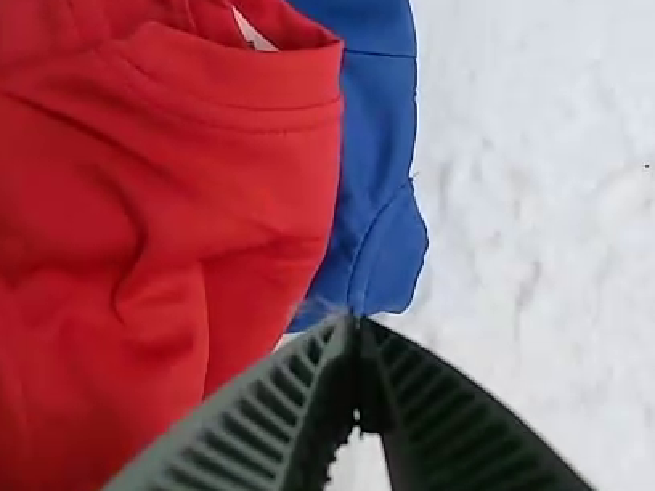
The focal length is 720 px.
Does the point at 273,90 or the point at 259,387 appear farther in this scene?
the point at 273,90

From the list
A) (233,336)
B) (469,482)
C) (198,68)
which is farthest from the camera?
(233,336)

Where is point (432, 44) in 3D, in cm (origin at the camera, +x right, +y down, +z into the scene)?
(4.3, -8.3, 29.1)

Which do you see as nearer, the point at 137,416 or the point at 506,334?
the point at 137,416

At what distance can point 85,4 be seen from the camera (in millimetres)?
246

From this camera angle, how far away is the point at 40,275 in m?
0.240

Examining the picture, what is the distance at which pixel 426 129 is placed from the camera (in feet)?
0.958

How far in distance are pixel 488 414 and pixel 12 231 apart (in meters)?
0.179

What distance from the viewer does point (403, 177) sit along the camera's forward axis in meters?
0.272

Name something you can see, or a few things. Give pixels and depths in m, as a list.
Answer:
- red shirt (127, 267): 0.250 m

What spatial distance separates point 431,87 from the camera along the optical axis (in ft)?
0.957

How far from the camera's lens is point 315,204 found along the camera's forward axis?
0.251m

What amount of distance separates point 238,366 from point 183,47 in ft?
0.378

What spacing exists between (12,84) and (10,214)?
4.0 cm

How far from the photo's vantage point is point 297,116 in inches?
9.46

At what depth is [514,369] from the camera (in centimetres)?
28.6

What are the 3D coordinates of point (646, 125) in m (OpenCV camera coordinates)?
(0.126, -0.047, 0.275)

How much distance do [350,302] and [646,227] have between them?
120 mm
